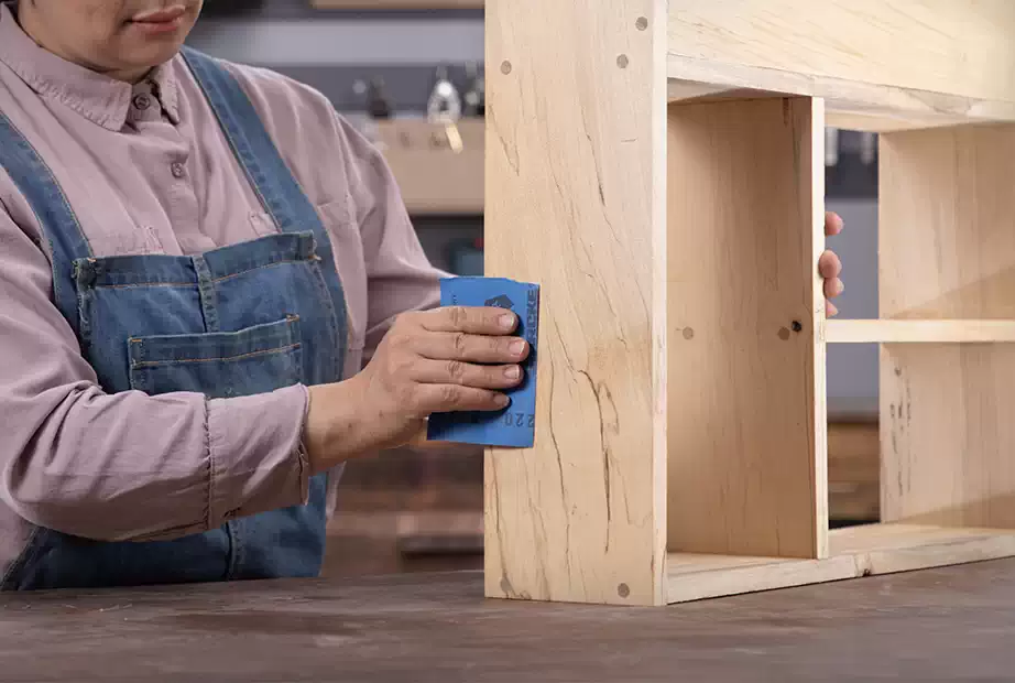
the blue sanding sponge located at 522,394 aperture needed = 0.08m
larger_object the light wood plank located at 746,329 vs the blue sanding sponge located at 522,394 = the light wood plank
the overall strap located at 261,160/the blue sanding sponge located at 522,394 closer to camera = the blue sanding sponge
